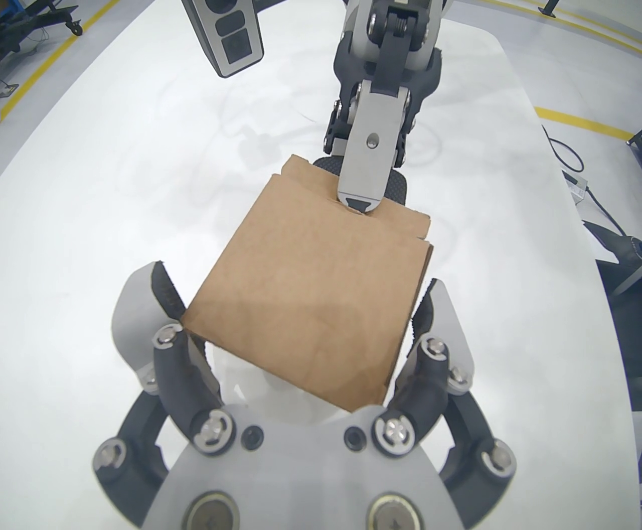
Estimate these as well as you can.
Q: Looking at this photo, what's the depth of point (448, 209)?
[a] 41 cm
[b] 22 cm
[c] 78 cm
[d] 12 cm
A: b
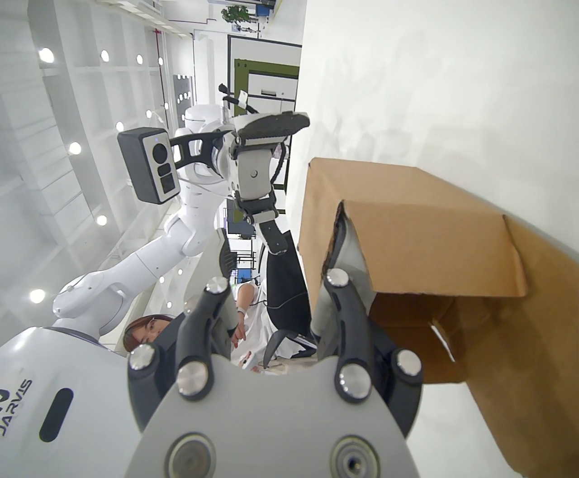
Q: Looking at this photo, what's the depth of the carton near (407, 236)?
[a] 8 cm
[b] 16 cm
[c] 12 cm
A: a
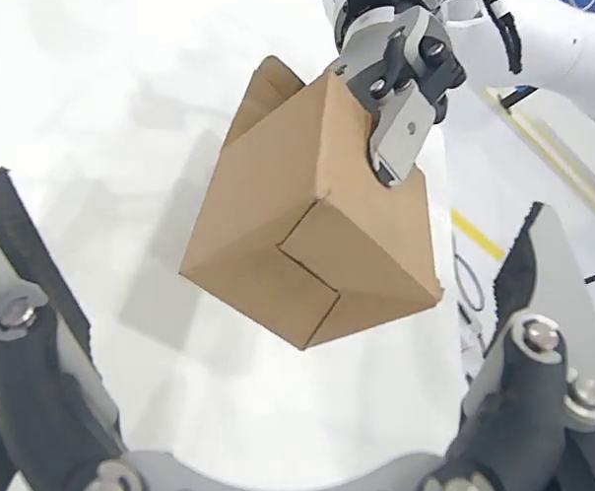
Q: Looking at this photo, what's the depth of the carton near (297, 236)?
[a] 12 cm
[b] 17 cm
A: b
